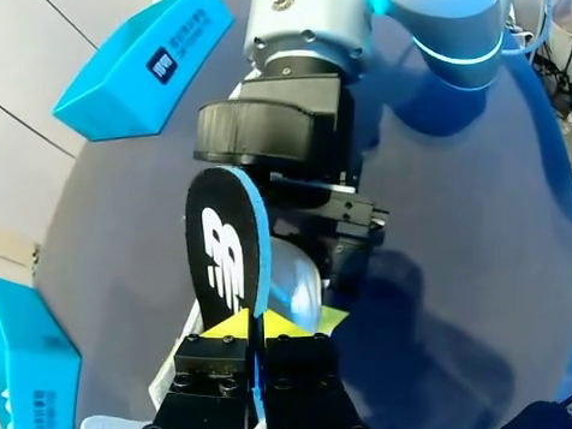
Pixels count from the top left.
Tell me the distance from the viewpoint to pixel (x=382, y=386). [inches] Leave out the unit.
6.9
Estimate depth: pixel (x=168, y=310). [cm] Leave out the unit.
25.7
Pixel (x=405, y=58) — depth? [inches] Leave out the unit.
11.5
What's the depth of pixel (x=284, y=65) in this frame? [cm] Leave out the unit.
14.2
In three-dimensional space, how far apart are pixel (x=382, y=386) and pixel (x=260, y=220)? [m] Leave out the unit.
0.192
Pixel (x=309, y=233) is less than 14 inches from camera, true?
yes
